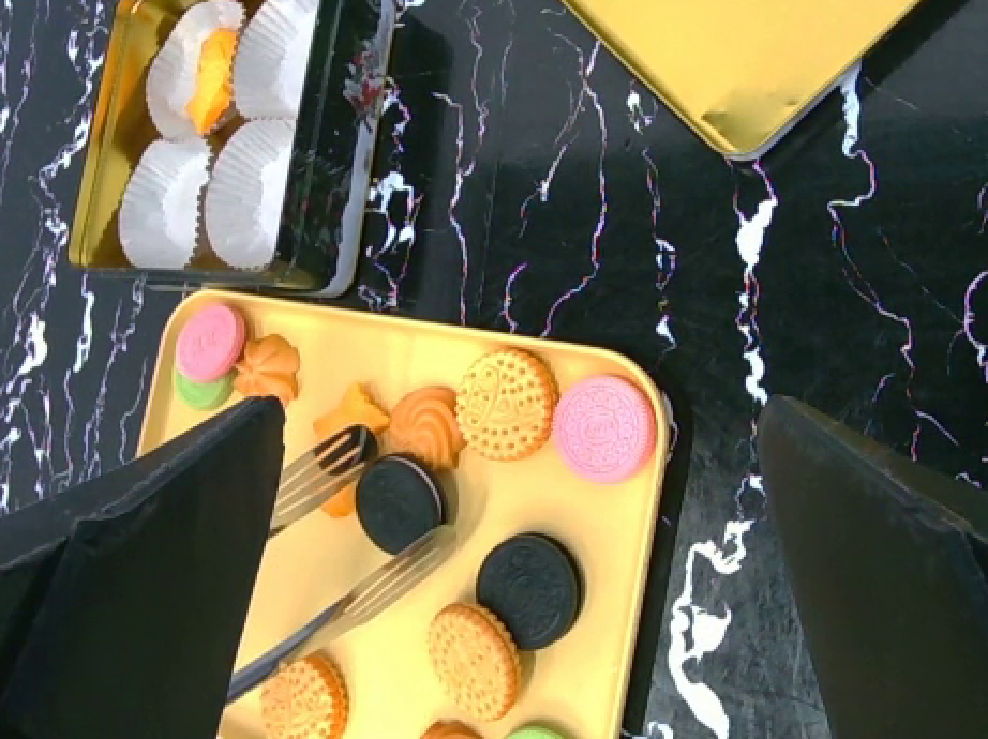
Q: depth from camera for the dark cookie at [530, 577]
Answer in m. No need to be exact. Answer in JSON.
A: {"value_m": 0.34}
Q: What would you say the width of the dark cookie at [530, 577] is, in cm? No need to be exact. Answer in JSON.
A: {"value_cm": 4}
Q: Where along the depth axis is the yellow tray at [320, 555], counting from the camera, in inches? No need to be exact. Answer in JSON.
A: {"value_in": 16}
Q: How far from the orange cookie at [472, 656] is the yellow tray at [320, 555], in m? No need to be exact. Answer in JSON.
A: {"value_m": 0.11}
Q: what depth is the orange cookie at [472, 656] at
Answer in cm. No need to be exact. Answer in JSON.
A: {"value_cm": 34}
